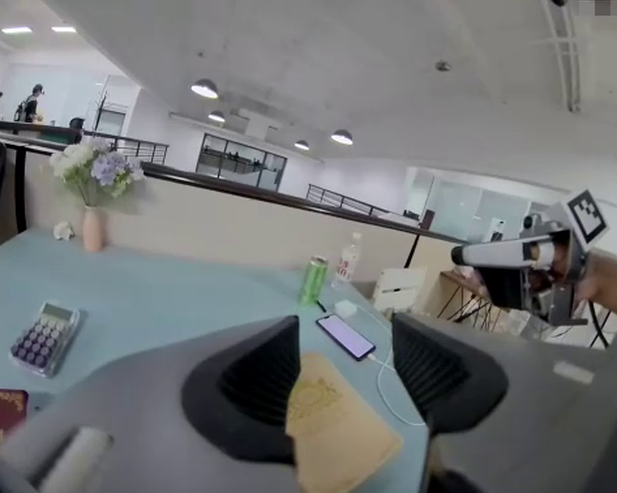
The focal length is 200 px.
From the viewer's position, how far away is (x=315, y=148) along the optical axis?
6239 millimetres

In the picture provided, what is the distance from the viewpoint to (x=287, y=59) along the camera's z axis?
283.6cm

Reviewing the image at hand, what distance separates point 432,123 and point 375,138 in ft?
5.262

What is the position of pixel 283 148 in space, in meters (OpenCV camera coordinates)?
(-0.932, -3.335, 6.234)

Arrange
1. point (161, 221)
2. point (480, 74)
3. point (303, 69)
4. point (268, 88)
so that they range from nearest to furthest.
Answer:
point (161, 221) < point (480, 74) < point (303, 69) < point (268, 88)

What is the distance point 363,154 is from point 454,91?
2.790 meters

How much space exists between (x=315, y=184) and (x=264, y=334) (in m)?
6.848

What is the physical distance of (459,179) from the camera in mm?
3970

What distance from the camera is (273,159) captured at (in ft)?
20.958

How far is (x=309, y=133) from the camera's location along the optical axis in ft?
19.820

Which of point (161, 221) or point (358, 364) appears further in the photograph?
point (161, 221)

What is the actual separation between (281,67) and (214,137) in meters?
3.636

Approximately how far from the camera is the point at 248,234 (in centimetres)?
68.4

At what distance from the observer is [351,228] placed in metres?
0.847

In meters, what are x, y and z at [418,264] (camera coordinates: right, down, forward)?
(0.713, 0.132, 1.168)

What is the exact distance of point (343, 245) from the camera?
2.843 feet

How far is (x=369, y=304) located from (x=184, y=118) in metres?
7.257

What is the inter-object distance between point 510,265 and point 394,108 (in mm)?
4852

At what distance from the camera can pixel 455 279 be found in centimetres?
127.6

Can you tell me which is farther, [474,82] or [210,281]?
[474,82]

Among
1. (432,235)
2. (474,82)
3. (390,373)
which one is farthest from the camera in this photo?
(474,82)

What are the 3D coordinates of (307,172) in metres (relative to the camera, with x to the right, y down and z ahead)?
(-0.092, -2.544, 6.505)
